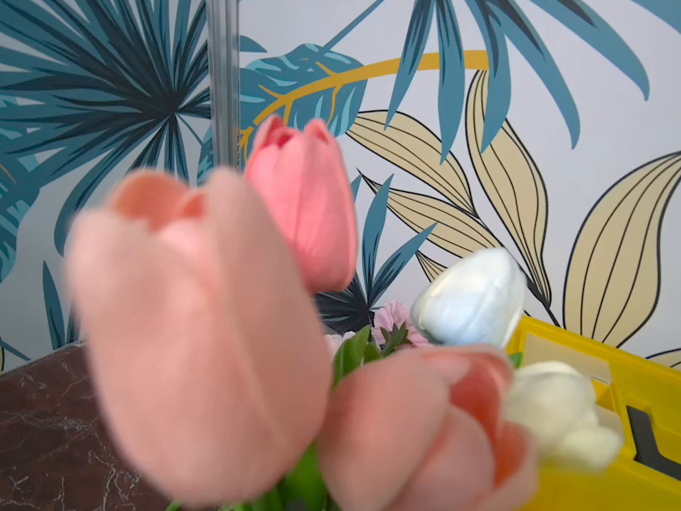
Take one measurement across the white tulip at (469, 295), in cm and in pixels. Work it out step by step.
True size ≈ 3.6 cm
Edge pixels: (422, 292), (524, 299)
Size in the image = √((524 - 422)² + (299 - 292)²) = 102 px
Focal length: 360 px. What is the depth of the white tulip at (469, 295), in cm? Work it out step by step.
Distance from the camera = focal length × true size / size in the image = 360 × 3.6 / 102 = 12.7 cm
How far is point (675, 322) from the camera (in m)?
0.35
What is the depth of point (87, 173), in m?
0.49
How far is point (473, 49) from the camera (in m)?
0.38
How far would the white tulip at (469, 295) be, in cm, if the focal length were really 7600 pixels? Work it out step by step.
Distance from the camera = focal length × true size / size in the image = 7600 × 3.6 / 102 = 268.2 cm
